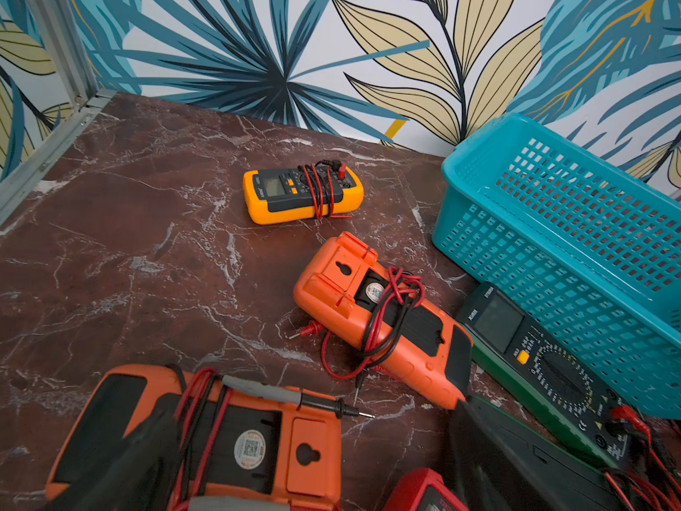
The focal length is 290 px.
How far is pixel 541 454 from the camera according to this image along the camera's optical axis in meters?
0.245

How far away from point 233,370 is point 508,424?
0.770ft

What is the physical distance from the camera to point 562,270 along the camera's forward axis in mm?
291

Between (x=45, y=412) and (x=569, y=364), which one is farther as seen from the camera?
(x=569, y=364)

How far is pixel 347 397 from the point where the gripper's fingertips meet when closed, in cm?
17.5

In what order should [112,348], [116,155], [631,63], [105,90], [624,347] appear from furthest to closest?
[631,63] → [105,90] → [116,155] → [624,347] → [112,348]

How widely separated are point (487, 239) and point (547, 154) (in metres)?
0.229

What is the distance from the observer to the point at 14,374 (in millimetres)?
193

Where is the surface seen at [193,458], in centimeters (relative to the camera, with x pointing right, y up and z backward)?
(-8.9, -11.4, -16.5)

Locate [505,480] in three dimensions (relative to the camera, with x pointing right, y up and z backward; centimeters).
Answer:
(3.6, -4.7, -6.7)

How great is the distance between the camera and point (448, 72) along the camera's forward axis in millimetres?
474

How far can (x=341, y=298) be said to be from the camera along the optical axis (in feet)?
0.783

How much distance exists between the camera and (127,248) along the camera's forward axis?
274mm

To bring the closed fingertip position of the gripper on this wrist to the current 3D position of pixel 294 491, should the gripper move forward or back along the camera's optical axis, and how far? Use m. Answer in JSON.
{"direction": "forward", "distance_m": 0.080}

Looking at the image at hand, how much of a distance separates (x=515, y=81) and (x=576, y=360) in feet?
1.350

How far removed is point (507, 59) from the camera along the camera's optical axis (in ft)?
1.543

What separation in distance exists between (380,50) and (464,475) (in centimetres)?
49.9

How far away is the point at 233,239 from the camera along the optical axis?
12.47 inches

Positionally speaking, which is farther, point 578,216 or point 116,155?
point 578,216

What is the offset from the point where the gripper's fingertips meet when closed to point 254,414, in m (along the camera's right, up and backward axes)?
(-0.051, -0.053, -0.098)

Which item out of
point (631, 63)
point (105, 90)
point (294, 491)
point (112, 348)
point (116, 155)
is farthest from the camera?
point (631, 63)

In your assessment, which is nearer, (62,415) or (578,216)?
(62,415)

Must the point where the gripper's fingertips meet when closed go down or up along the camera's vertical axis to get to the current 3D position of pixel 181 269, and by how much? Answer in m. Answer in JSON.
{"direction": "up", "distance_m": 0.037}

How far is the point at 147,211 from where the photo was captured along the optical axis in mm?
305

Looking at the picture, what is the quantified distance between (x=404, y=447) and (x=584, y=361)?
22.9 cm

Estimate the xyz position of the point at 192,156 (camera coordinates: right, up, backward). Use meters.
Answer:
(-0.204, 0.127, -0.374)

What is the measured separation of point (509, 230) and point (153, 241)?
14.41 inches
